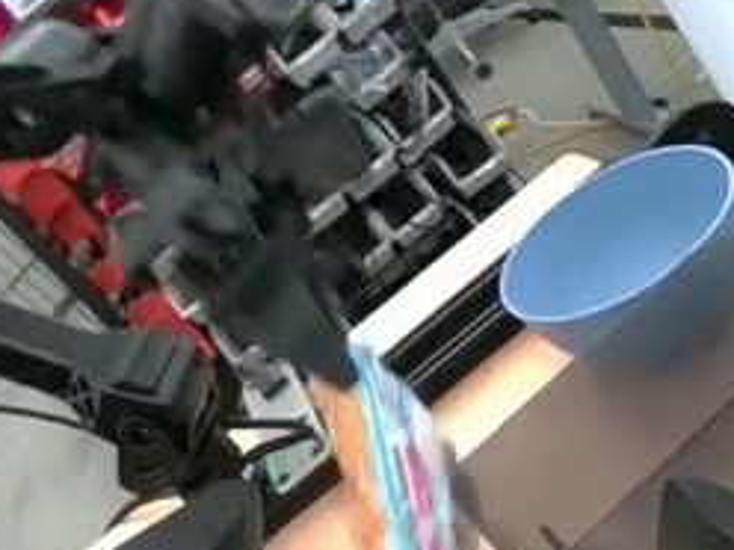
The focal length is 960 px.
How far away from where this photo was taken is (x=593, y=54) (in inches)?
103.53

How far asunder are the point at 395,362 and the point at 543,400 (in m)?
0.269

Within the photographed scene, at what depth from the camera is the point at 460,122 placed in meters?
2.309

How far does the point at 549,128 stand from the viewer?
3.056 m

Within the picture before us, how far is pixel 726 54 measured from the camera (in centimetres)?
209.9

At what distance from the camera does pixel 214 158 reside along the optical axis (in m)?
0.502

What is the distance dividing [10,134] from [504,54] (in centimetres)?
353.5

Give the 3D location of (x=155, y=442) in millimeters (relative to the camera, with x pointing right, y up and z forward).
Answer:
(-140, -111, 626)

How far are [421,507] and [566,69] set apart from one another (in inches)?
121.26

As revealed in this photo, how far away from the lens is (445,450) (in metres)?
0.461

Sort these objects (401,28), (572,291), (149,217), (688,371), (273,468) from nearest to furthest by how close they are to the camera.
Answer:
(149,217) → (688,371) → (572,291) → (273,468) → (401,28)

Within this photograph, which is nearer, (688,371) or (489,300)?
(688,371)

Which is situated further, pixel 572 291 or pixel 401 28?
pixel 401 28

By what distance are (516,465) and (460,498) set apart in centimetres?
3.2

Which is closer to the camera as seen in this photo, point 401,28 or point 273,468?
point 273,468

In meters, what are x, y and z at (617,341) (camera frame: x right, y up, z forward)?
(0.127, -0.034, 0.484)

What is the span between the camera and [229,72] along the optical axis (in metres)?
0.487

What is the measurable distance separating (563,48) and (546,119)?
514 millimetres

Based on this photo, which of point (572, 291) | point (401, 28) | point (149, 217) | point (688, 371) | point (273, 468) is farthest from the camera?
point (401, 28)

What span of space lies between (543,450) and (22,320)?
371 mm

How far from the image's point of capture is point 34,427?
380.3 centimetres

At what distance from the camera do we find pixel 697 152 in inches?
22.57

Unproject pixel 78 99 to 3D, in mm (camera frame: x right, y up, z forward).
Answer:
(-149, 90, 501)
